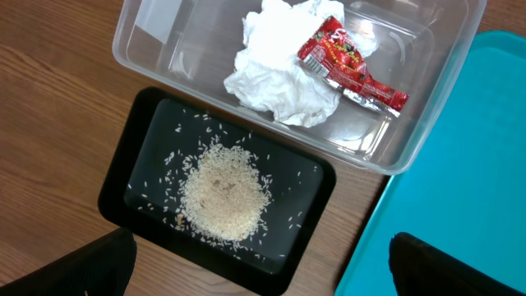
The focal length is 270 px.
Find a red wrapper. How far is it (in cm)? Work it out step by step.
Position in the image: (329, 53)
Endpoints: (314, 34), (392, 113)
Span in the image = sqrt((392 - 314)^2 + (113 - 34)^2) = 111 px
True span ≈ 12.8 cm
Distance = focal length * true span / span in the image = 270 * 12.8 / 111 = 31.1 cm
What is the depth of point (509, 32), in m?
0.306
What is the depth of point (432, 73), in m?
0.320
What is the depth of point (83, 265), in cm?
6.8
